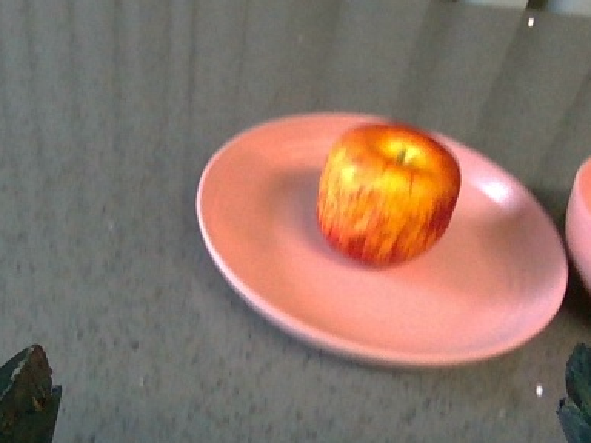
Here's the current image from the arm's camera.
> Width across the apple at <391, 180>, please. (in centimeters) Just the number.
6.6
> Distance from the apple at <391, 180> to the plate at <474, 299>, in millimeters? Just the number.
82
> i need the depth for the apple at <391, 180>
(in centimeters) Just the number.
28.2
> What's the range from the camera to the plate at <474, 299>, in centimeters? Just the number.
31.1
